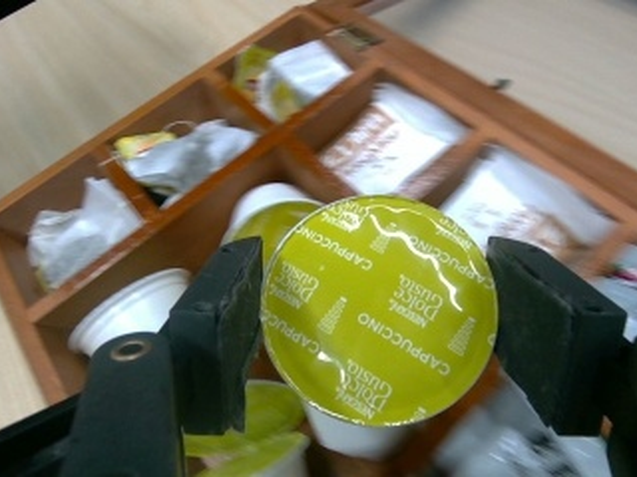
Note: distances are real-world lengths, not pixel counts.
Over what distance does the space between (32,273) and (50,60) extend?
21.5cm

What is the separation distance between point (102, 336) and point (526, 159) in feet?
0.569

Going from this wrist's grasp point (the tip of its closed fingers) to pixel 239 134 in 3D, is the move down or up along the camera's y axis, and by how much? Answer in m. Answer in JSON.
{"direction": "up", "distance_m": 0.055}

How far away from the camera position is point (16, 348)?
0.716ft

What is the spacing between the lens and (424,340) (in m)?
0.086

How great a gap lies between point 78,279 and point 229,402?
12.8 centimetres

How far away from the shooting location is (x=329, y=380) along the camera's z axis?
0.285ft

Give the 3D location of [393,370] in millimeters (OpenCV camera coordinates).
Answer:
(15, 26, 86)

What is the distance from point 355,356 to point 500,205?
0.108m

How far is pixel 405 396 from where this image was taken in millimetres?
84

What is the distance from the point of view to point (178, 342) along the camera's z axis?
0.068 m

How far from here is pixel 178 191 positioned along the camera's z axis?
0.192m

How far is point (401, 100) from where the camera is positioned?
200mm

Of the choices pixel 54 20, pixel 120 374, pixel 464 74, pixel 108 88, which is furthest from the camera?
pixel 54 20

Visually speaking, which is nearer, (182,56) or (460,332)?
(460,332)

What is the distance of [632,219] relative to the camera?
0.474ft

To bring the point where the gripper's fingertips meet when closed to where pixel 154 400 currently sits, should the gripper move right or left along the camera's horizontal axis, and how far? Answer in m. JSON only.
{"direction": "left", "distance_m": 0.034}

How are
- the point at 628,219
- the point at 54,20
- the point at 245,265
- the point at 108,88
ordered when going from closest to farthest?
the point at 245,265 < the point at 628,219 < the point at 108,88 < the point at 54,20

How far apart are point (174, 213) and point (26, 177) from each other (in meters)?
0.158

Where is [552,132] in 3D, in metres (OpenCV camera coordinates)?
(0.095, -0.043, 0.172)

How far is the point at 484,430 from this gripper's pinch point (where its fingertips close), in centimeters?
6.9

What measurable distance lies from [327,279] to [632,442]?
0.057 m

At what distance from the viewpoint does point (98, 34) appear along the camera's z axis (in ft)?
1.108

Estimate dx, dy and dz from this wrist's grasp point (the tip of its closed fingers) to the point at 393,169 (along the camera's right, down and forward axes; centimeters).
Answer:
(1.9, -3.6, 7.6)

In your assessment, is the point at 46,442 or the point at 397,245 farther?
the point at 397,245

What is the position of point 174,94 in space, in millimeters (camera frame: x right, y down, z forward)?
(-71, -71, 215)

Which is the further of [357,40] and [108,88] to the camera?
[108,88]
